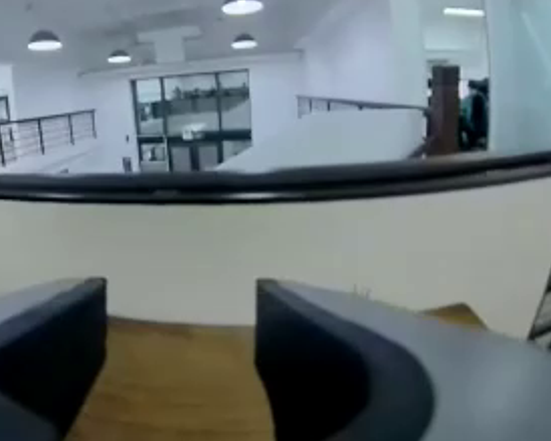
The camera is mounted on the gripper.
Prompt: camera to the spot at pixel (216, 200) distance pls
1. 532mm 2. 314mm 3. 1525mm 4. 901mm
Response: 1.

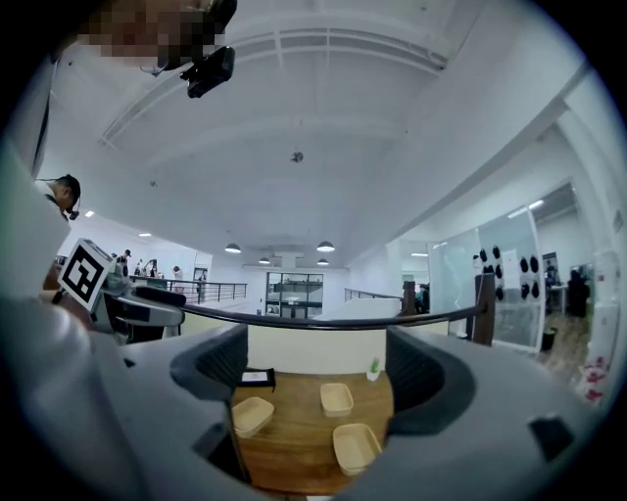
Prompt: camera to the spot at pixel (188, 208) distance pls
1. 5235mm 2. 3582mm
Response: 2.

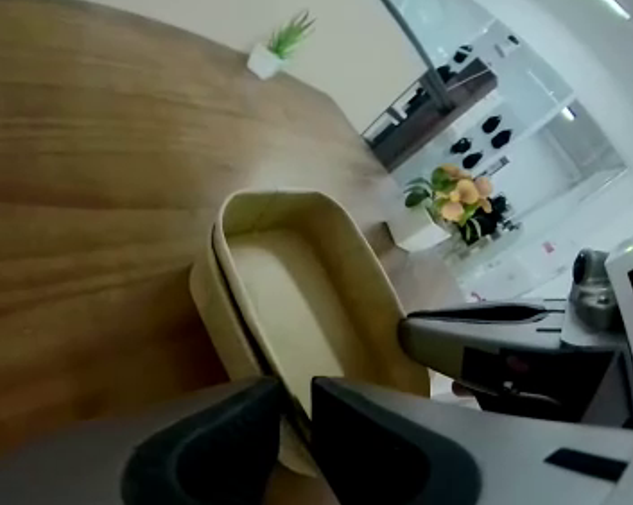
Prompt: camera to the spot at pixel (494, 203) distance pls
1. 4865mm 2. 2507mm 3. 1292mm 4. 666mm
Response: 1.

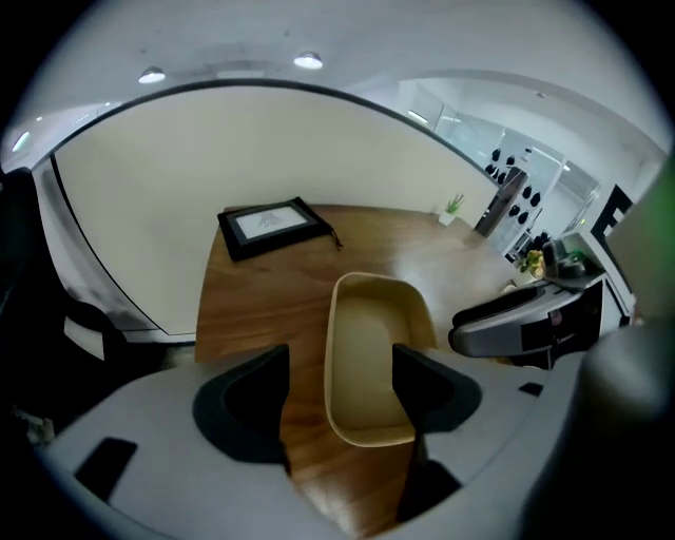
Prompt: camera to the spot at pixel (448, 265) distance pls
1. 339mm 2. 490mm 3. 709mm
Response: 1.

